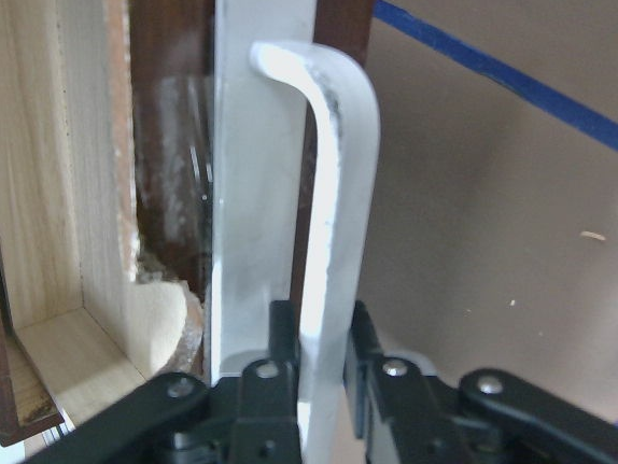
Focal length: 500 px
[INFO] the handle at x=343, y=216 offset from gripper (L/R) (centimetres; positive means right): 0.3
